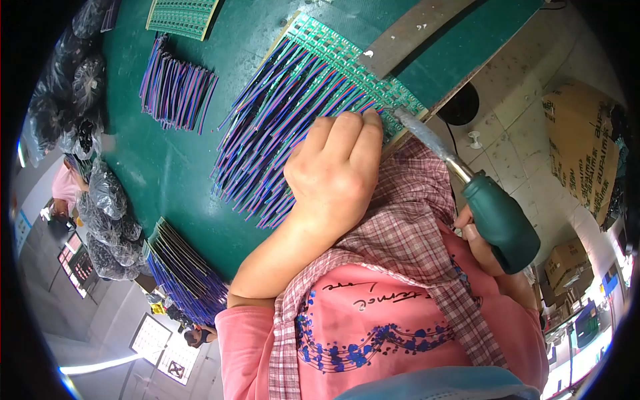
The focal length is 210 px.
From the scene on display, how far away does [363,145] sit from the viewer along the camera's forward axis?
144mm

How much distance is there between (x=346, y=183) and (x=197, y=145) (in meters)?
0.255

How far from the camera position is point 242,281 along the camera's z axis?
0.850ft

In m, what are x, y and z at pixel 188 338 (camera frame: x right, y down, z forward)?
(-1.619, 1.590, 1.582)

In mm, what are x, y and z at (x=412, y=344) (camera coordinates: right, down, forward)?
(72, 119, 130)

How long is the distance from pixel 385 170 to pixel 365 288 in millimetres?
198

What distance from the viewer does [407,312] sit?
0.521 ft

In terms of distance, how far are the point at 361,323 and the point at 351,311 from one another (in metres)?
0.018

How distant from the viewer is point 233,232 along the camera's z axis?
369mm

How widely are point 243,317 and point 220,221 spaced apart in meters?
0.203

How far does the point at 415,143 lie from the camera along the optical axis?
13.14 inches

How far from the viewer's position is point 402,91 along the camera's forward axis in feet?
0.546

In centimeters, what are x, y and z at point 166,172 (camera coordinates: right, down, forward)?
(-32.9, -6.3, 32.0)

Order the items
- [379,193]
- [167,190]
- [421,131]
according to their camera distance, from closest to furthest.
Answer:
[421,131] → [379,193] → [167,190]

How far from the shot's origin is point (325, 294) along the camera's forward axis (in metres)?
0.203

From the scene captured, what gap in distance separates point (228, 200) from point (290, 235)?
6.00 inches

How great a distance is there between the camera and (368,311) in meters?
0.175

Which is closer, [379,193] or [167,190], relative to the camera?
[379,193]

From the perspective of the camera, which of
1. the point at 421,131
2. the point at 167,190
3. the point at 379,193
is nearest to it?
the point at 421,131

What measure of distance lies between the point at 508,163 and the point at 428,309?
3.929 feet

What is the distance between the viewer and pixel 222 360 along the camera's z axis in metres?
0.180
